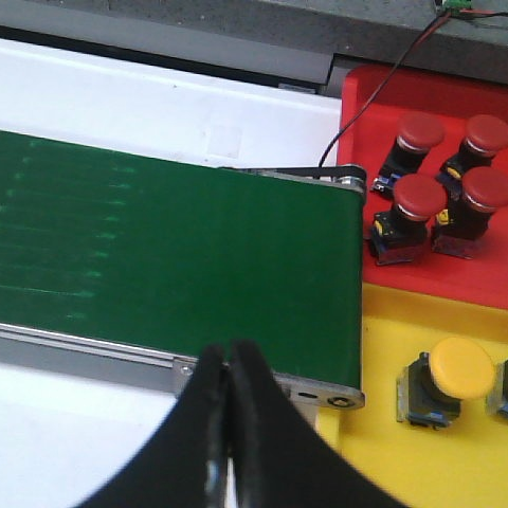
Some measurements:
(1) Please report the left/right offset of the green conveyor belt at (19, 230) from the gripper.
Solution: 0.139 m left
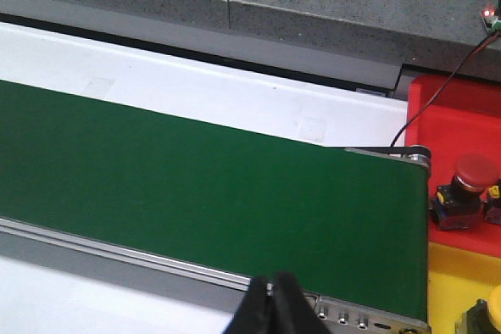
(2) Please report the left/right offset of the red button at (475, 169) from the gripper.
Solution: 0.174 m right
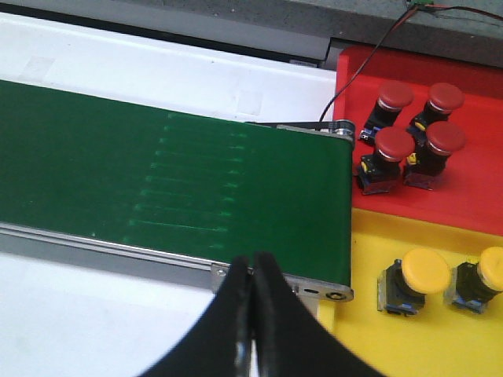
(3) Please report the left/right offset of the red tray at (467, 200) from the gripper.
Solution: 0.236 m right
